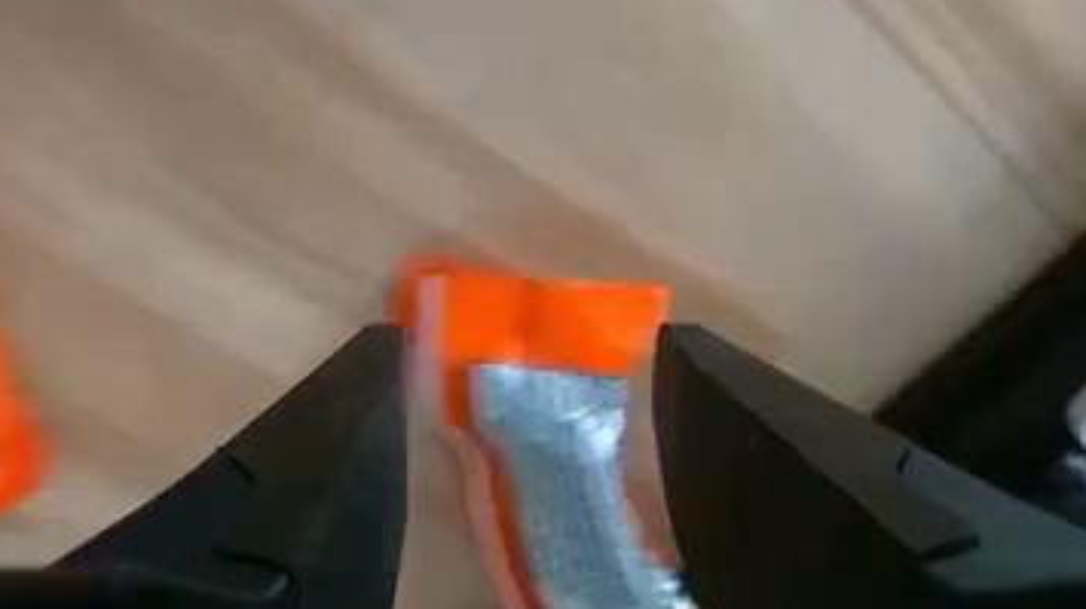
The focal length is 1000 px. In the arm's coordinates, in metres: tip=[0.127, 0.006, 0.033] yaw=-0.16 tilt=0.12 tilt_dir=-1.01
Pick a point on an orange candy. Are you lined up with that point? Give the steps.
Orange candy: at (546, 454)
Going straight down, the gripper lands at: (497, 182)
Gap right in the picture ≈ 0.004 m
Gap up in the picture ≈ -0.034 m
Picture right, in the arm's axes = (cos(yaw), sin(yaw)) = (cos(-0.16), sin(-0.16)) = (0.987, -0.159)
Picture up, in the arm's axes = (-sin(yaw), cos(yaw)) = (0.159, 0.987)
Move = gap right × picture right + gap up × picture up = 0.004 × (0.987, -0.159) + (-0.034) × (0.159, 0.987) = (-0.001, -0.034) m
New position = tip + move = (0.127, 0.006) + (-0.001, -0.034) = (0.126, -0.028) m
Length of the move = √((-0.001)² + (-0.034)²) = 0.034 m
Lined up (within 0.02 m)? 0.034 ≥ 0.02, so no
